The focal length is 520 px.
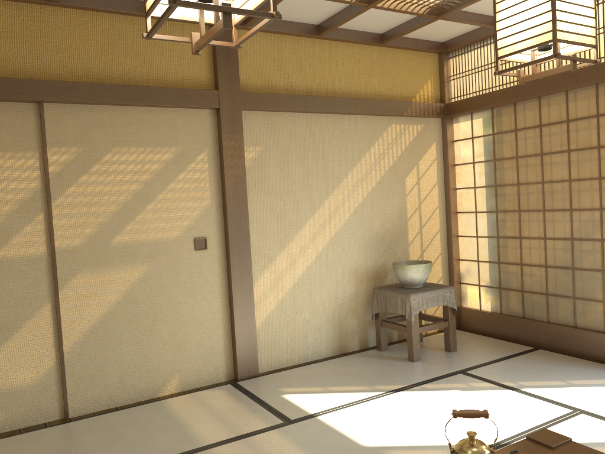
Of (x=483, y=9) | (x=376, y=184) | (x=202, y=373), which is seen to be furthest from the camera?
(x=376, y=184)

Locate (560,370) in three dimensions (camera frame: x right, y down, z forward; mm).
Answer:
(2005, 1116, 4065)

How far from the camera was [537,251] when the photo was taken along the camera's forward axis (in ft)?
15.6

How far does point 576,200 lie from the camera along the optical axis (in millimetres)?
4392

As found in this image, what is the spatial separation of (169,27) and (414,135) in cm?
258

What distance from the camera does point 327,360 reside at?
470 cm

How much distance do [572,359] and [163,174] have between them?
364 cm

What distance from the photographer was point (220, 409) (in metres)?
3.69

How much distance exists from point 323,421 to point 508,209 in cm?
280

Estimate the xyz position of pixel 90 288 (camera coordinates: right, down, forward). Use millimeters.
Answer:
(-1536, 443, 3798)

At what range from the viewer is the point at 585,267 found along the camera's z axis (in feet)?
14.3

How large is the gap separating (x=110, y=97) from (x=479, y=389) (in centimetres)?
340

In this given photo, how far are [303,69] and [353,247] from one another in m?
1.69

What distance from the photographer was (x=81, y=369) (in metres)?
3.77

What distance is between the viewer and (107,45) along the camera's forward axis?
3.84 m

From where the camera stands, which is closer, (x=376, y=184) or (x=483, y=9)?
(x=483, y=9)

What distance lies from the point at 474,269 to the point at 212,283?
2742 millimetres

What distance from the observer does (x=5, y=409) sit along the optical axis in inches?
140

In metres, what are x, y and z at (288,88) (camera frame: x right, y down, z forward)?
(-0.12, -1.21, 4.60)

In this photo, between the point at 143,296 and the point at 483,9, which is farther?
the point at 483,9

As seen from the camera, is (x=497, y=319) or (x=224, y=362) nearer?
(x=224, y=362)

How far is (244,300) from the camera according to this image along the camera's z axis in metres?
4.32

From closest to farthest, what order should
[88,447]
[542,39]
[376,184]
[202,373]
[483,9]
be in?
[542,39] → [88,447] → [202,373] → [483,9] → [376,184]
